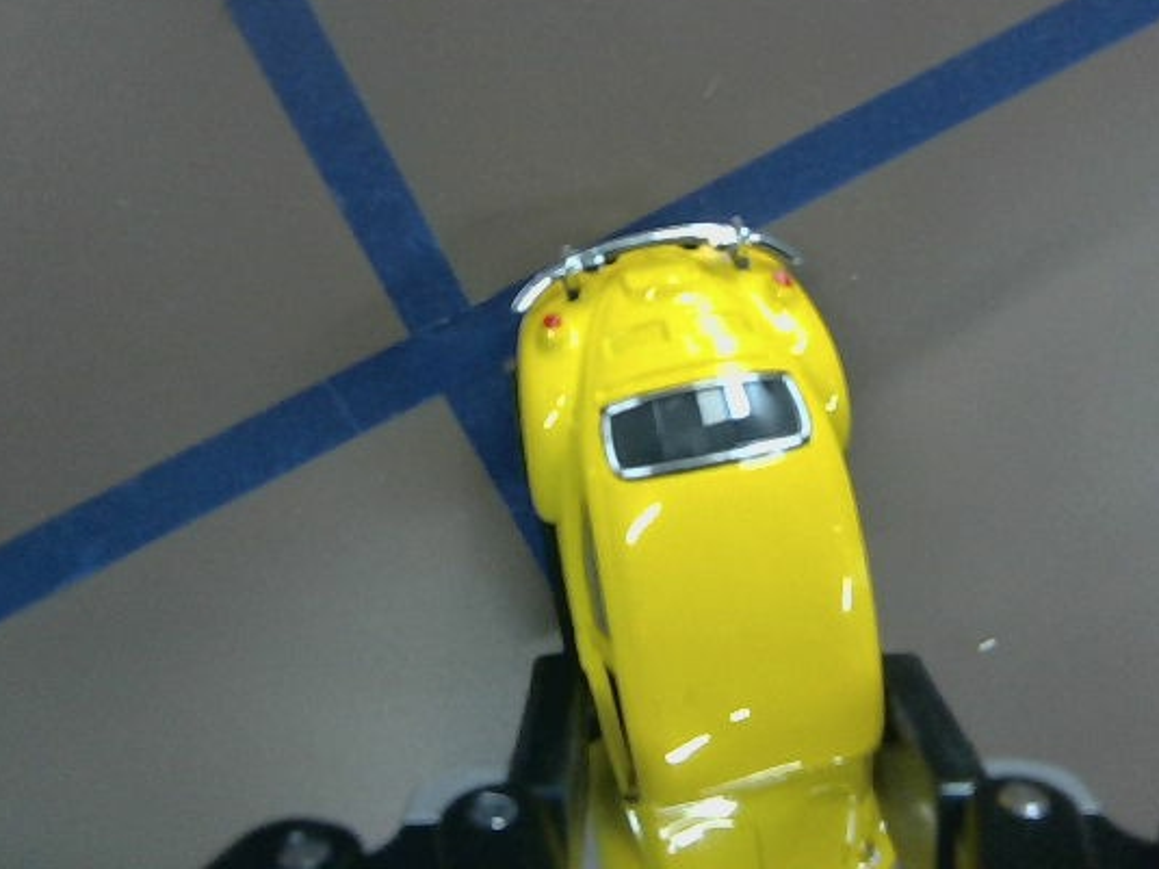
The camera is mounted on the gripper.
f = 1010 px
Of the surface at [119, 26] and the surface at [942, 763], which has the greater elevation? The surface at [942, 763] is higher.
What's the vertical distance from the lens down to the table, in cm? It's 14.9 cm up.
